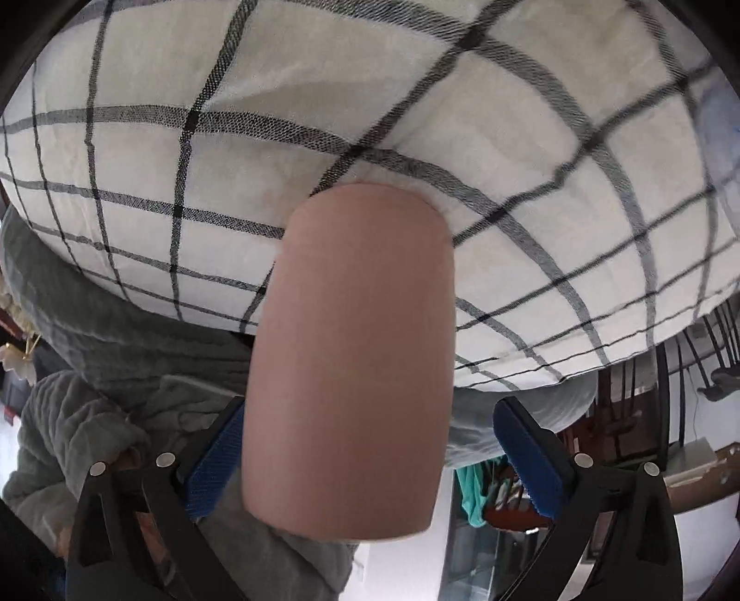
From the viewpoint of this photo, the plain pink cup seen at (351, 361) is 64 millimeters away.
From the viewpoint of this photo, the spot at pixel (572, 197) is 71 millimeters away.
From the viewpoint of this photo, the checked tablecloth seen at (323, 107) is 59 millimeters away.
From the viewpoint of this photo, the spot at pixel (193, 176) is 78 millimeters away.
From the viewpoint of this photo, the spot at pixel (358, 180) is 81 millimeters away.
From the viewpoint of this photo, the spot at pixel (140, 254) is 119 millimeters away.
